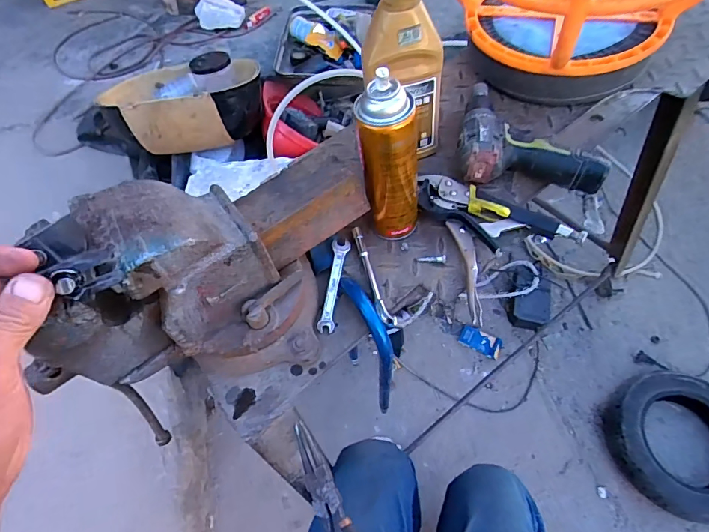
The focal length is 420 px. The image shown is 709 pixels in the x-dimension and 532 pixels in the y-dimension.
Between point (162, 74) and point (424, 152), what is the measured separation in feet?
2.944

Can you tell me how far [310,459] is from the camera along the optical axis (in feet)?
1.110

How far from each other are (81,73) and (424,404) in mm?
1330

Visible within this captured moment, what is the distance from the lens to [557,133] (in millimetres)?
566

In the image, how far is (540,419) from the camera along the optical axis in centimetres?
104.8

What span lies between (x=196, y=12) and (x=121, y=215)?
47.62 inches

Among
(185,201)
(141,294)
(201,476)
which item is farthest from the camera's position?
(201,476)

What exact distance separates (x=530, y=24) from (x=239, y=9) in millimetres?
978

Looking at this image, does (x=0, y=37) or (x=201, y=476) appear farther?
(x=0, y=37)

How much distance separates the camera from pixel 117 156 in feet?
3.633

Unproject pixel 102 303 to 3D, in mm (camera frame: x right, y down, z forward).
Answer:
(-218, 33, 363)

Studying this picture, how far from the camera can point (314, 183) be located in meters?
0.413

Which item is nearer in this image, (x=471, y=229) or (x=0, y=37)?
(x=471, y=229)

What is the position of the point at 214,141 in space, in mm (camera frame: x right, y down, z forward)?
(-337, -300, 1009)

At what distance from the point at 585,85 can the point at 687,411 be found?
899mm

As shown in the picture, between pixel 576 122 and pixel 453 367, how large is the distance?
2.340ft

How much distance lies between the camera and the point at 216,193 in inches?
15.81

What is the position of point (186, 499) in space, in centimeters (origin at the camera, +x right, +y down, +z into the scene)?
(-38.4, 53.2, 95.4)

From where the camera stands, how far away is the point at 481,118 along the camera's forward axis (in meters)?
0.536

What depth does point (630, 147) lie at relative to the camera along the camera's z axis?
125.6cm

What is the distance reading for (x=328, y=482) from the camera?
0.328m

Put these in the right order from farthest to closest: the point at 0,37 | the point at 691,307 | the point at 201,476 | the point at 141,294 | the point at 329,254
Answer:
the point at 0,37 → the point at 691,307 → the point at 201,476 → the point at 329,254 → the point at 141,294

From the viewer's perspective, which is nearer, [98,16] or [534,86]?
[534,86]
